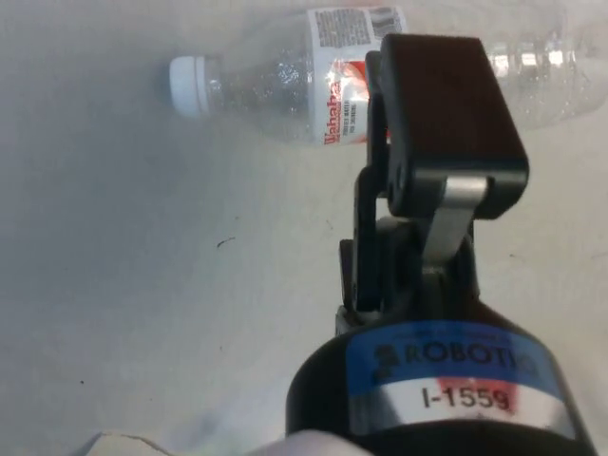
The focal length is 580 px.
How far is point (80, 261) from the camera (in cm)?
42.8
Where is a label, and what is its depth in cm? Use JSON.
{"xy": [345, 32], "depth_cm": 28.6}
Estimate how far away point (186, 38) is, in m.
0.324
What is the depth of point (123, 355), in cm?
50.5
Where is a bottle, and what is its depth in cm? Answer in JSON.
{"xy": [294, 78], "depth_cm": 28.3}
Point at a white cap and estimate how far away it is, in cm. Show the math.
Pixel: (186, 70)
Edges: (186, 56), (191, 117)
Size in pixels = √((191 − 186)² + (117 − 56)²) = 61 px
Physical size ≈ 3.1 cm
Depth = focal length × physical size / size in pixels = 580 × 3.1 / 61 = 29.5 cm
